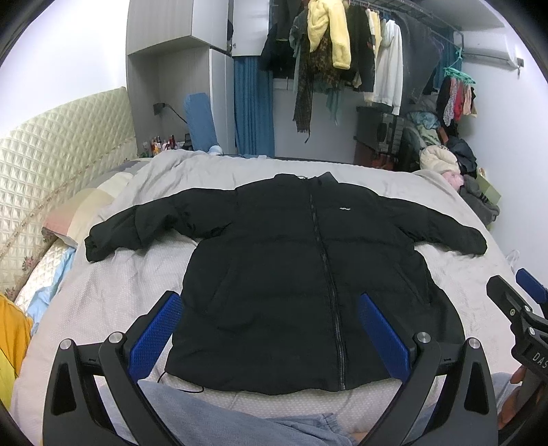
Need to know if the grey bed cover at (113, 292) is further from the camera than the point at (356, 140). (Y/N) N
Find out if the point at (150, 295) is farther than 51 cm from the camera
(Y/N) N
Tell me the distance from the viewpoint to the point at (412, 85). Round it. It's about 106 cm away.
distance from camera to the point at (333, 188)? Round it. 71 cm.
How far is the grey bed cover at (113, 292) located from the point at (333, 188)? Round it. Best guess: 73 cm.
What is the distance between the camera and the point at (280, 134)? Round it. The point at (280, 134) sits about 233 cm away.
